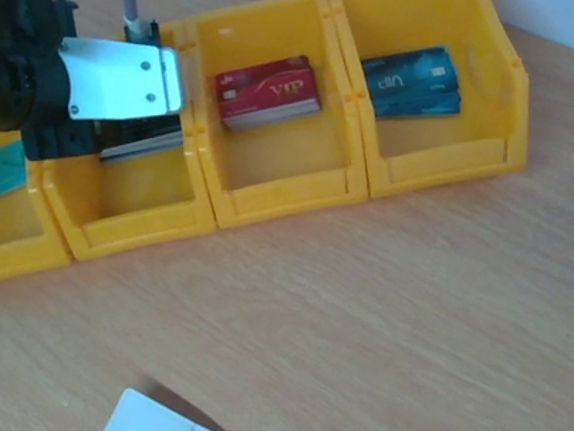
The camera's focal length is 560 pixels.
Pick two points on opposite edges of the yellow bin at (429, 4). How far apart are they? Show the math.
True span ≈ 11.7 cm
Edges: (356, 91), (517, 56)
Span in pixels = √((517 − 356)² + (91 − 56)²) = 165 px
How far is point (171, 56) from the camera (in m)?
0.367
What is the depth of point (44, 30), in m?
0.336
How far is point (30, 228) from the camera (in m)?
0.504
